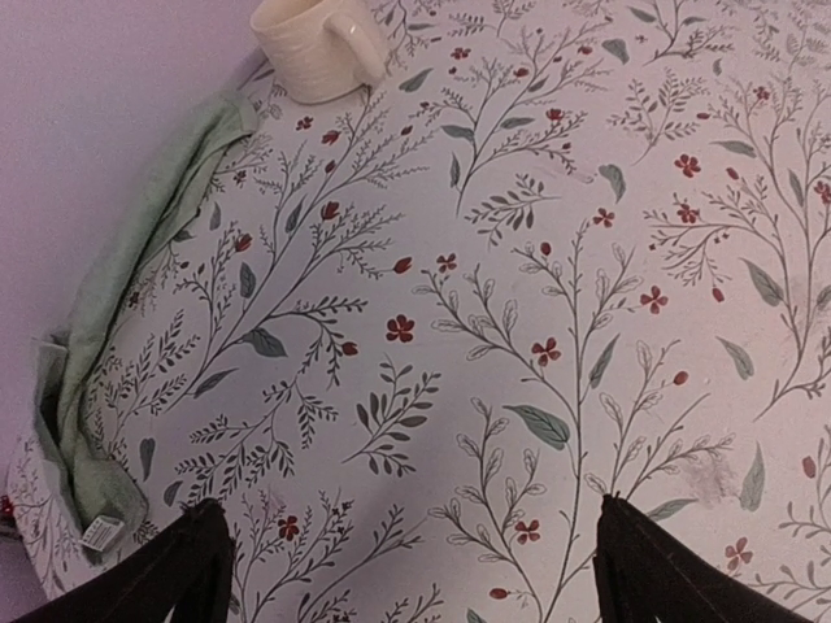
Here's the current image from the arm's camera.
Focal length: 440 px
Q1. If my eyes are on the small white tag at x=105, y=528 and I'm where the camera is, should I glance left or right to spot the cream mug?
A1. Right

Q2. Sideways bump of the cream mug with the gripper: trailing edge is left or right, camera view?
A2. Right

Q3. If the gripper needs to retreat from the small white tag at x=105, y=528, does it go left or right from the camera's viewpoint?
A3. Right

